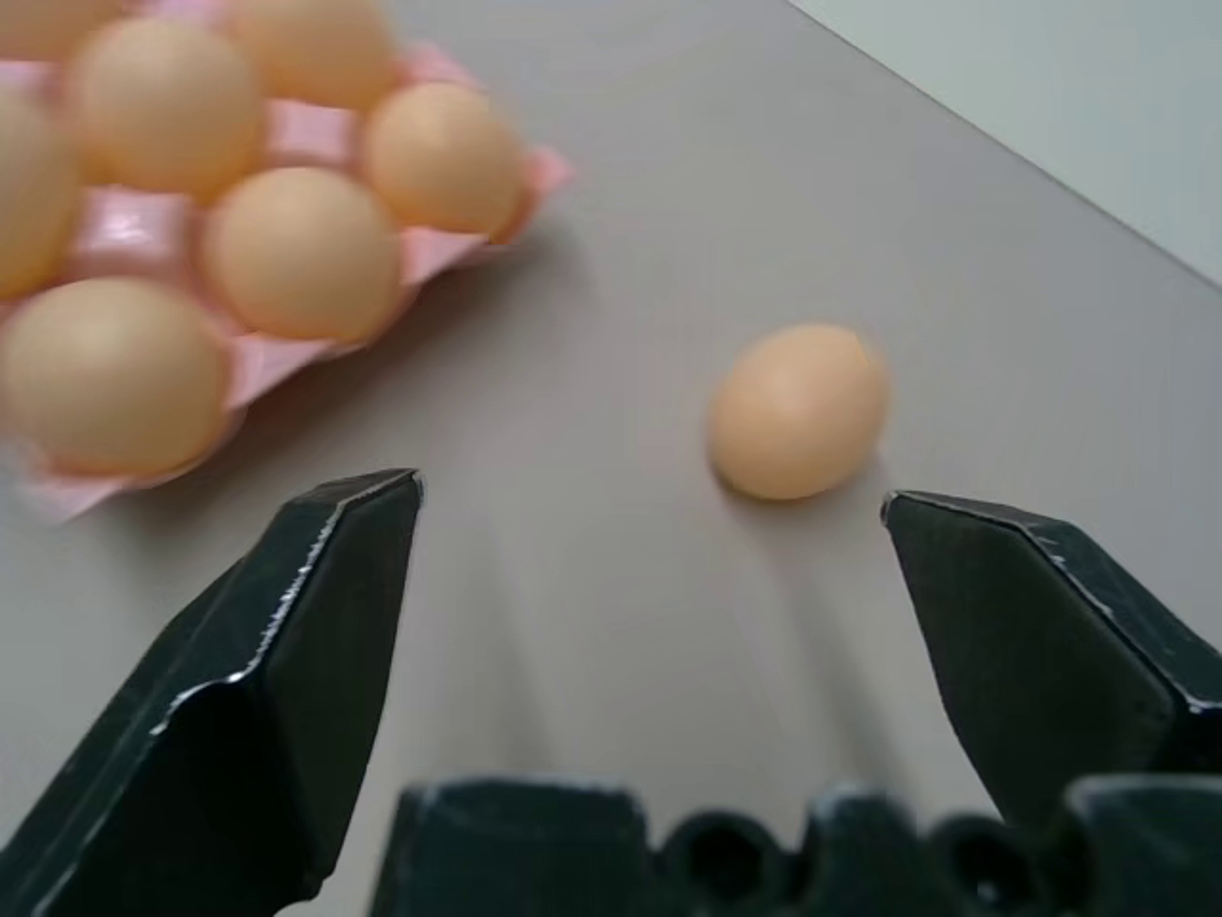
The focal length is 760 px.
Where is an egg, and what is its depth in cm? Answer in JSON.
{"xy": [799, 405], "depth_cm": 16.5}
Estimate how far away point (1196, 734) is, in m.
0.058
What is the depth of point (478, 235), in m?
0.185
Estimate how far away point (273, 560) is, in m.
0.066
